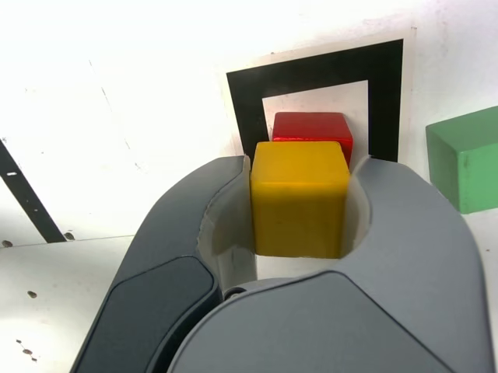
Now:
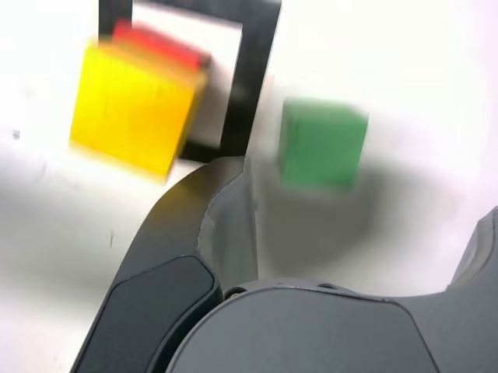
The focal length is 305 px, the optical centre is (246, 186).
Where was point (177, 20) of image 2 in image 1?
[306, 100]
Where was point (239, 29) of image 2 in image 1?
[365, 85]
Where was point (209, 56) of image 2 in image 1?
[341, 117]
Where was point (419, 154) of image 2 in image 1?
out of view
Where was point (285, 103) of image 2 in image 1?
[428, 131]
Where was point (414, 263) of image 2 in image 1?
out of view
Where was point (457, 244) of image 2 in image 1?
out of view
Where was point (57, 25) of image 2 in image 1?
[210, 141]
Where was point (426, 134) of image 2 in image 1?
out of view
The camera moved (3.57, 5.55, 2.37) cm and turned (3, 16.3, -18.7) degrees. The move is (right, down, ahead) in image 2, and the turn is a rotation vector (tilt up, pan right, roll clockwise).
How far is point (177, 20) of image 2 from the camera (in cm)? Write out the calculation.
Same point in image 1: (306, 100)
Lens distortion: small
Without the rotation = (306, 100) rotated by (-3, -16.3, 18.7) degrees = (241, 128)
Shift in y = 128 - 20 = 108 px
Pixels from centre = 128 - 186 = -58 px
Depth = (focal length * move down - pixels from centre * move ahead) / shift = (305 * 5.55 - (-58) * 2.37) / 108 = (1692.75 - (-137.46)) / 108 = 1830.21 / 108 = 16.9 cm
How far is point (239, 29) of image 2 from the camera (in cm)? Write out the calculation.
Same point in image 1: (365, 85)
Lens distortion: small
Without the rotation = (365, 85) rotated by (-3, -16.3, 18.7) degrees = (294, 135)
Shift in y = 135 - 29 = 106 px
Pixels from centre = 135 - 186 = -51 px
Depth = (focal length * move down - pixels from centre * move ahead) / shift = (305 * 5.55 - (-51) * 2.37) / 106 = (1692.75 - (-120.87)) / 106 = 1813.62 / 106 = 17.1 cm
